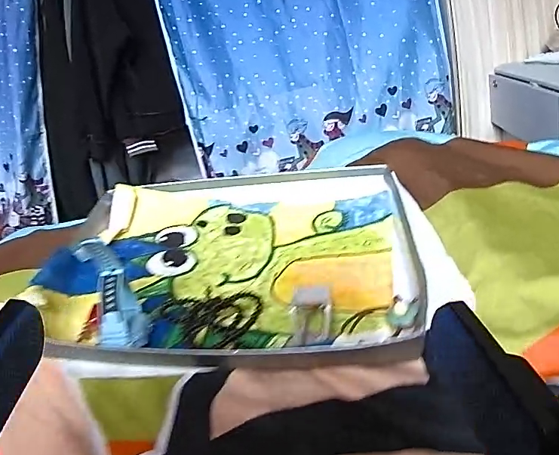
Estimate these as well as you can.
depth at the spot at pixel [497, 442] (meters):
0.079
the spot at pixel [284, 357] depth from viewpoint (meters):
0.339
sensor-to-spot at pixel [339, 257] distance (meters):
0.449
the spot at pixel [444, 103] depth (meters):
1.012
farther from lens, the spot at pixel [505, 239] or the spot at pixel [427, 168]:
spot at pixel [427, 168]
